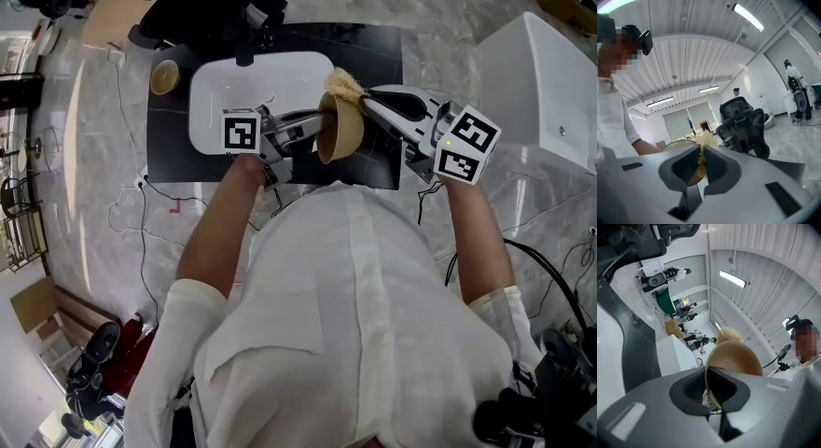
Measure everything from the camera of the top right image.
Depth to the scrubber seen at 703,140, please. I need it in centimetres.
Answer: 12.0 cm
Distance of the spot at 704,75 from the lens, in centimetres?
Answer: 262.1 cm
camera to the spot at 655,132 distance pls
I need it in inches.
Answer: 125.3 in
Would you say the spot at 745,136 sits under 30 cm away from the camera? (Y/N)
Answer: N
